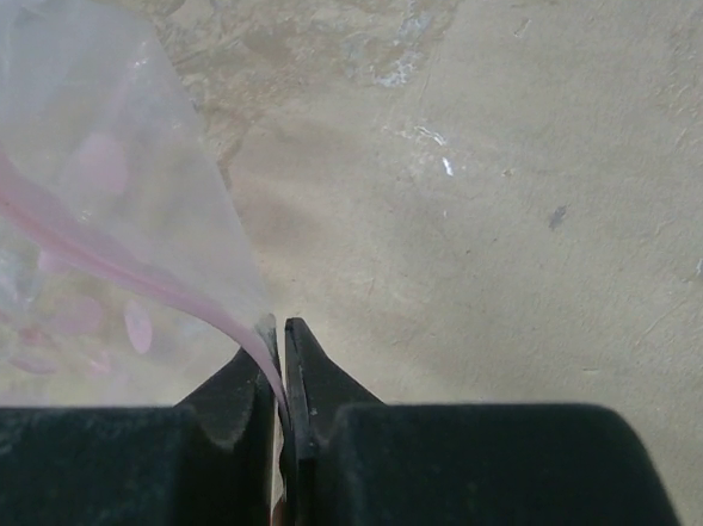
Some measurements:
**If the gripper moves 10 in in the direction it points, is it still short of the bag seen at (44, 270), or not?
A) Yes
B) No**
B

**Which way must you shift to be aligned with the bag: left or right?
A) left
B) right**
A

